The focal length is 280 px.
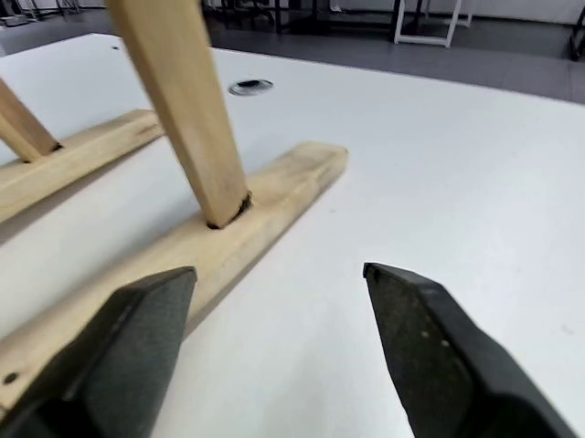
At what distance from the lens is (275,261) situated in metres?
0.17

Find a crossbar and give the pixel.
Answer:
(184, 99)

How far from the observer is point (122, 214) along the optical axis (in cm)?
20.4

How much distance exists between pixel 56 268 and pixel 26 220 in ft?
0.23

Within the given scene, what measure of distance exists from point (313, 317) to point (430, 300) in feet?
0.27

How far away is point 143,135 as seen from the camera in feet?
0.87

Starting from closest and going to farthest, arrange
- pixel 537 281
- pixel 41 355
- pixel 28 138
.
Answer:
pixel 41 355, pixel 537 281, pixel 28 138

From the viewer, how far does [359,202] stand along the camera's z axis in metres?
0.20

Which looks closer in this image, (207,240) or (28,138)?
(207,240)

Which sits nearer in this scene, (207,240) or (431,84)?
(207,240)

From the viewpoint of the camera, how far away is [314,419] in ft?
0.37

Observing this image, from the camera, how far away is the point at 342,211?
7.62 inches

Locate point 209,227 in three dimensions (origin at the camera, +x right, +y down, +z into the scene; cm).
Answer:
(-4.5, -0.6, 15.5)

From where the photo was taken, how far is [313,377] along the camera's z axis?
12.3 cm

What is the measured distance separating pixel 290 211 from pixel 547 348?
143 mm

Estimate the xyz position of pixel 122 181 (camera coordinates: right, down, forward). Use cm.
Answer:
(-14.0, -4.9, 23.3)

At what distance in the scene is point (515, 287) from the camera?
0.15m

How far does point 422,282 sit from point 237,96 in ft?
1.13
